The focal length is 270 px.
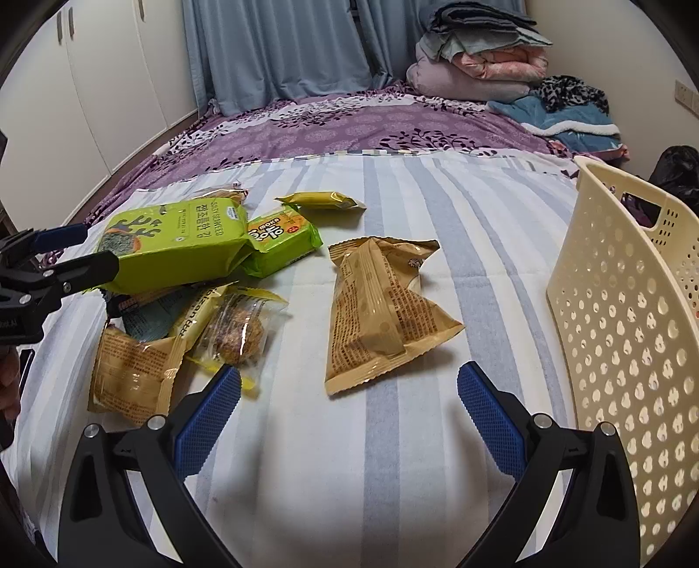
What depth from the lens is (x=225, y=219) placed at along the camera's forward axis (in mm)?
186

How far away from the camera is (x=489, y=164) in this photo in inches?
19.41

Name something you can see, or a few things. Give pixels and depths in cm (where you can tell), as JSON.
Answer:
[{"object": "cream perforated basket", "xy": [634, 328]}, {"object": "wrapped cookie", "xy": [240, 337], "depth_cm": 15.1}, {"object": "yellow bar", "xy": [323, 201], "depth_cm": 23.0}, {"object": "small green pack", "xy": [280, 240], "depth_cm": 20.4}, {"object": "separate tan pack", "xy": [380, 310], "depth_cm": 13.7}]

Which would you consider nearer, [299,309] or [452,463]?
[452,463]

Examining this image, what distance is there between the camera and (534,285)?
173 millimetres

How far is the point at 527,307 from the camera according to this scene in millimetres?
162

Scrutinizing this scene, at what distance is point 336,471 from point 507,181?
384mm

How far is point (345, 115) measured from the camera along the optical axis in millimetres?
804

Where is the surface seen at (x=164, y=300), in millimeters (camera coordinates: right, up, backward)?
(-159, -10, -193)

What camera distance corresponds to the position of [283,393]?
146 millimetres

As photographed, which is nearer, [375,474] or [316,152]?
[375,474]

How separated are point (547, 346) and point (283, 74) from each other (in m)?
1.521

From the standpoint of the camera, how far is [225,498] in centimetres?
10.2

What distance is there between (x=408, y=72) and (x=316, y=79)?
48.1 cm

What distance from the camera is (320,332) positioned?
0.172 meters

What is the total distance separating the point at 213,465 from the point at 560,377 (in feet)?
0.709

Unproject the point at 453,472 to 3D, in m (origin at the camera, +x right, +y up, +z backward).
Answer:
(0.053, -0.092, -0.105)

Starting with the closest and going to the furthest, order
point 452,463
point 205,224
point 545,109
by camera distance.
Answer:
point 452,463 < point 205,224 < point 545,109
